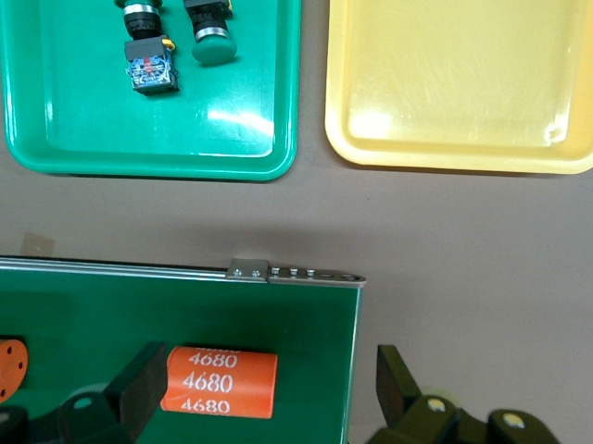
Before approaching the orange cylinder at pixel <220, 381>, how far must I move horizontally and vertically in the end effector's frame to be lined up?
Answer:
1.8 in left, then 2.7 in down.
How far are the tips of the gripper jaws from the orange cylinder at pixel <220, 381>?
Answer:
5.0 in.
